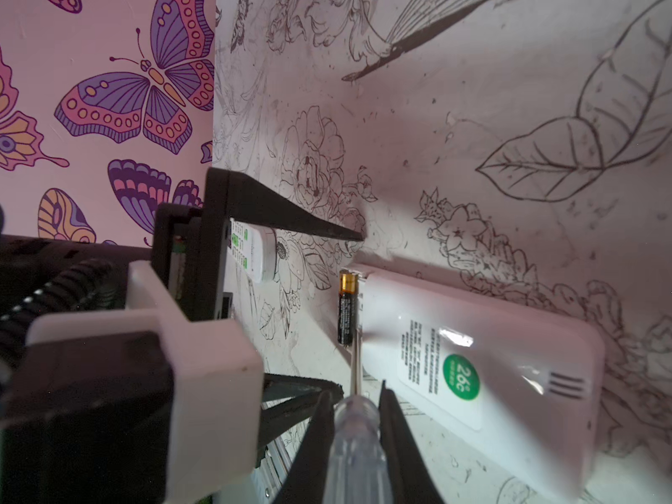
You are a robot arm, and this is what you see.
* **est. distance the point at <659, 155> to the screwdriver at <355, 449>:** 108mm.
* **line length the point at <328, 137> to the point at <248, 126>:** 187mm.
* **est. distance the point at <353, 98> to the point at <511, 39>:** 97mm.
* **deeper object, the point at <248, 126> vs the point at <659, 155>:** The point at <248, 126>.
* **the point at <89, 199> / the point at <378, 274> distance:** 579mm.
* **depth reading for the point at <89, 199>:** 513mm.
